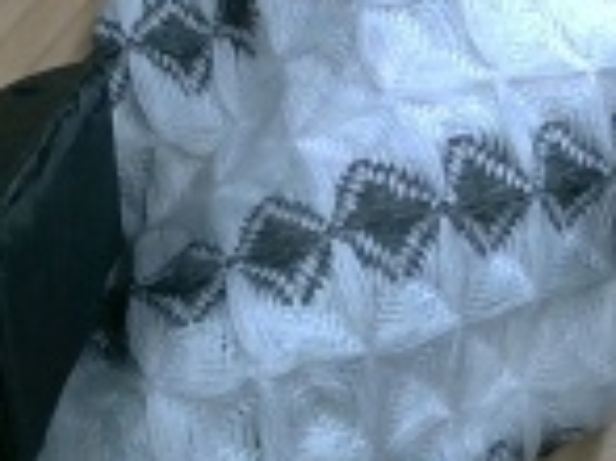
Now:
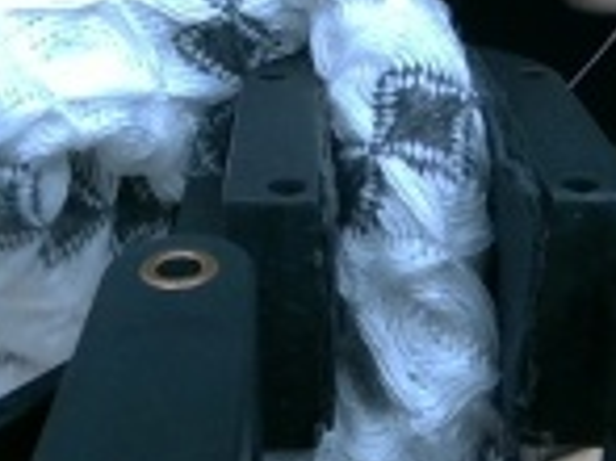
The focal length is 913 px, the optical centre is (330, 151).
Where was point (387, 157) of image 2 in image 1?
moved
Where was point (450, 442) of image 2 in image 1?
moved
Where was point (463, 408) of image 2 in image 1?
moved
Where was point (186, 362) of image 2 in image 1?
on the gripper
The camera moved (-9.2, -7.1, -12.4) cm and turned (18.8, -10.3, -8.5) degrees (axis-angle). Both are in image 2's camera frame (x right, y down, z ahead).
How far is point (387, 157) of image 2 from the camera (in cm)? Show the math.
In image 1: it moved, so can't triangulate
Depth ≈ 9.2 cm
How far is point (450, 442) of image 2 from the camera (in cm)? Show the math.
In image 1: it moved, so can't triangulate
Depth ≈ 8.6 cm
